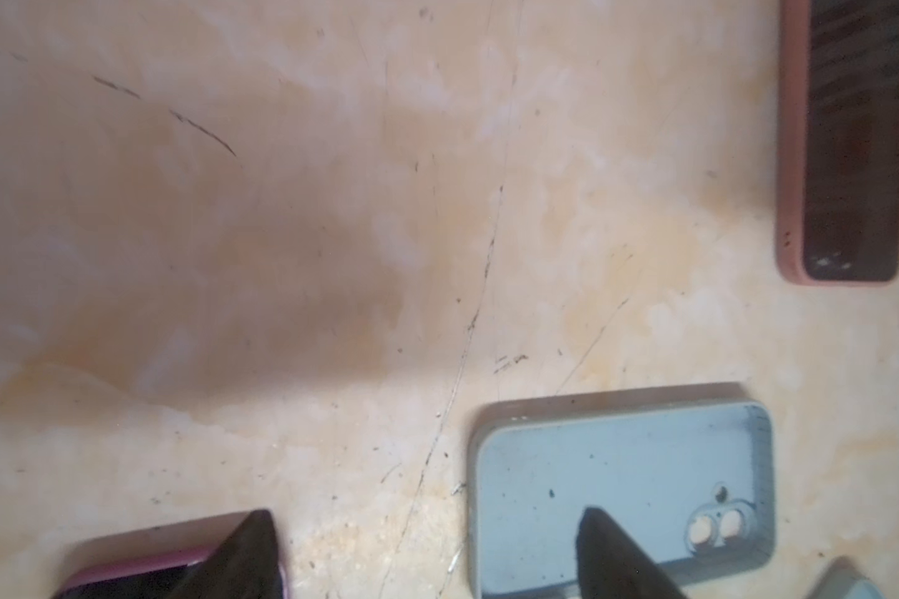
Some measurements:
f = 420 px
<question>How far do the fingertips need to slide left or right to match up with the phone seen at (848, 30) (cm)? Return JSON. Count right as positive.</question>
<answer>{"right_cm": 20.6}</answer>
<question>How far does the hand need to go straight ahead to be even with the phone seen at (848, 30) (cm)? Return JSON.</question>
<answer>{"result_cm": 17.1}</answer>
